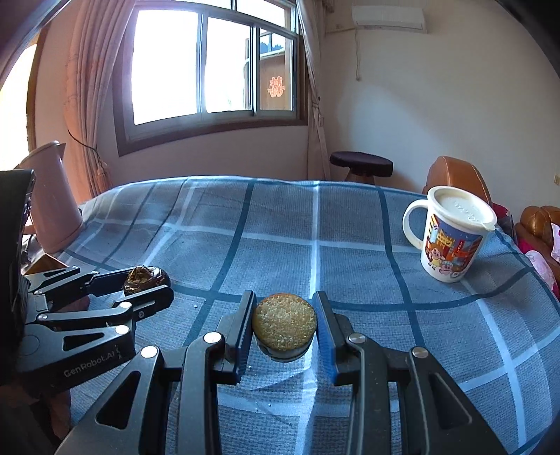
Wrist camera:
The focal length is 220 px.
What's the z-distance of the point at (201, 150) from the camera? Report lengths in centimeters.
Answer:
Roughly 126.2 centimeters.
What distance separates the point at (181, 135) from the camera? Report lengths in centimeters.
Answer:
110.3 centimeters from the camera.
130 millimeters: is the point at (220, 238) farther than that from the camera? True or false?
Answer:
True.
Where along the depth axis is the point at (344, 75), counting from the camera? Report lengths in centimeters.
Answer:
About 177.2 centimeters.
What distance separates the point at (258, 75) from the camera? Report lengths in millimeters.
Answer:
1388 millimeters, roughly.
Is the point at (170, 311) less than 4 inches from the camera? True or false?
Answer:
False.
